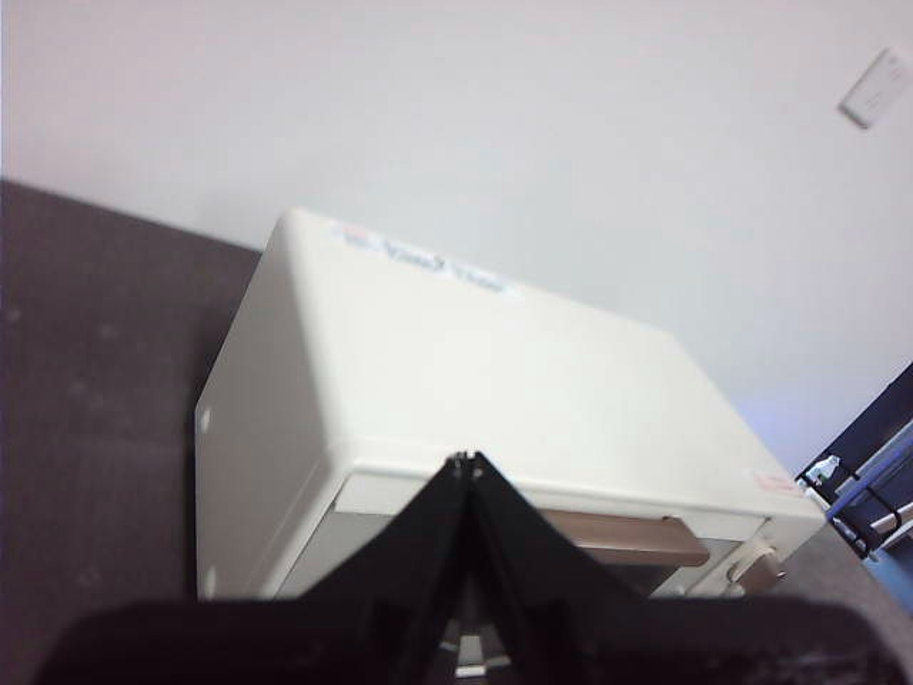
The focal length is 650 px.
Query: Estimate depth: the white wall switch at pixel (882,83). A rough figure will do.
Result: Looking through the camera, the white wall switch at pixel (882,83) is about 35 in away.
